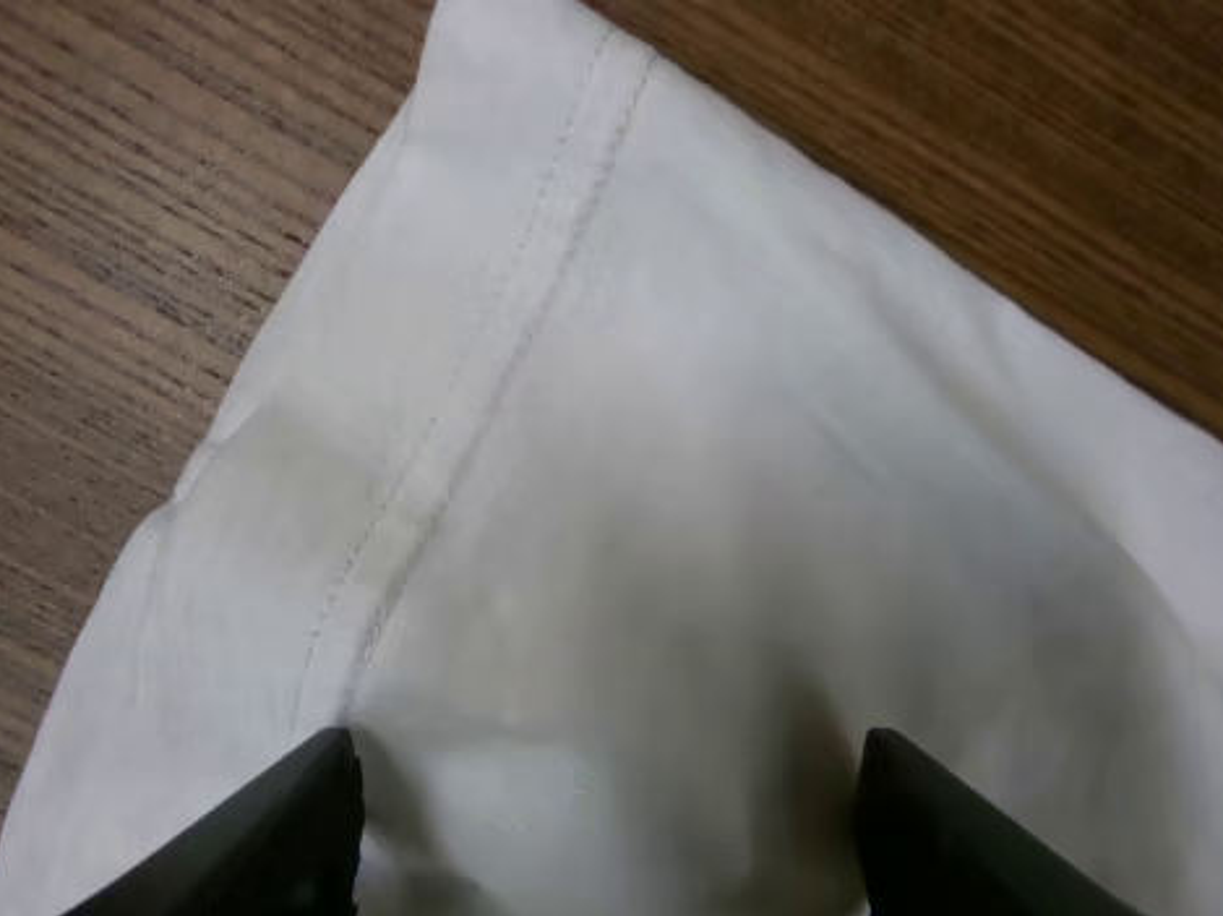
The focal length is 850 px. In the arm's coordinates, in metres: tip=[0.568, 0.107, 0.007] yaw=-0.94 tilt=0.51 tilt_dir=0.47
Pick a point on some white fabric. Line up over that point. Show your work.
White fabric: at (671, 497)
Going straight down, the gripper lands at: (600, 742)
Offset right in the picture ≈ 0.009 m
Offset up in the picture ≈ 0.032 m
Picture right, in the arm's axes = (cos(yaw), sin(yaw)) = (cos(-0.94), sin(-0.94)) = (0.590, -0.808)
Picture up, in the arm's axes = (-sin(yaw), cos(yaw)) = (0.808, 0.590)
Move = offset right · picture right + offset up · picture up = 0.009 · (0.590, -0.808) + 0.032 · (0.808, 0.590) = (0.031, 0.012) m
Goal = tip + move = (0.568, 0.107) + (0.031, 0.012) = (0.599, 0.119) m
Length of the move = √(0.031² + 0.012²) = 0.033 m
Lined up before moving (within 0.02 m)? 0.033 ≥ 0.02, so no
